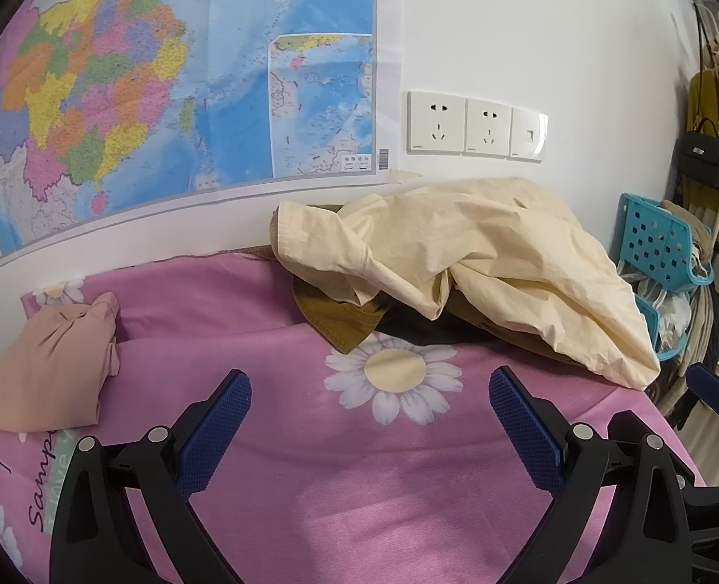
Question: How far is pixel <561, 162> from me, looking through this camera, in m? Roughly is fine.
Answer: Roughly 0.42 m from the viewpoint.

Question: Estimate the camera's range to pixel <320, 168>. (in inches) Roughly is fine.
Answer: Maybe 14 in.

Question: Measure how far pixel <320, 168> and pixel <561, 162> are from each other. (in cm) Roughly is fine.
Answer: About 43 cm.

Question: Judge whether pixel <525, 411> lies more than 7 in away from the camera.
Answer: no

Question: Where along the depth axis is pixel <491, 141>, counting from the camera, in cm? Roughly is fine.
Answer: Close to 38 cm.

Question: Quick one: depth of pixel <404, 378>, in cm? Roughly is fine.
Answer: It's roughly 29 cm from the lens.

